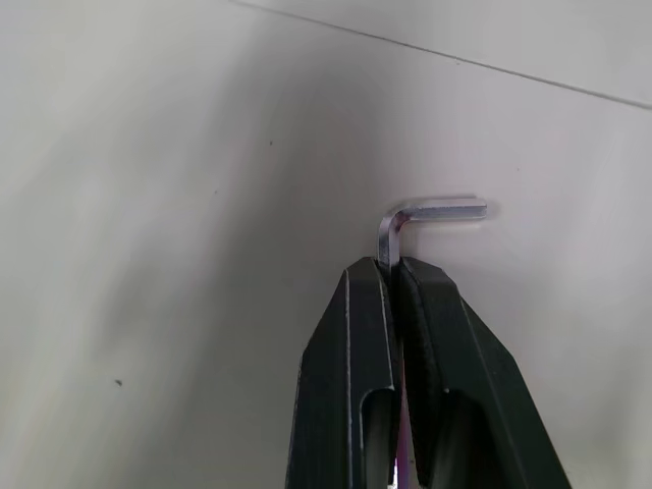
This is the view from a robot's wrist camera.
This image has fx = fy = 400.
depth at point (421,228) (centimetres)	10
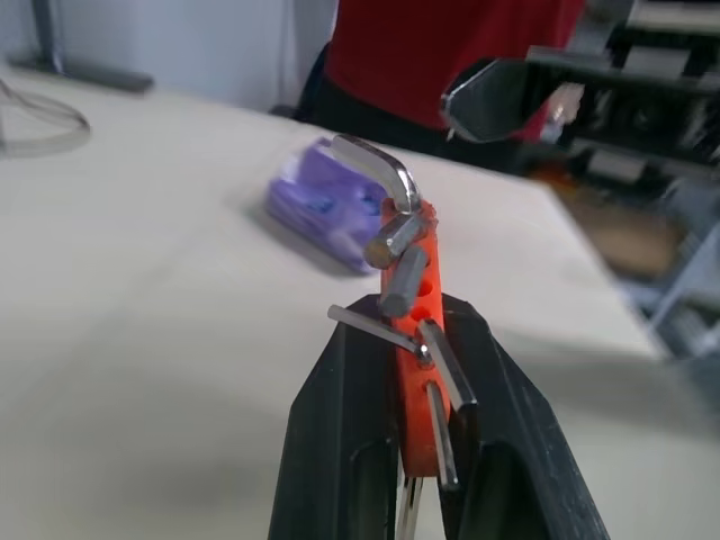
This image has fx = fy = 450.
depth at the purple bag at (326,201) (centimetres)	35
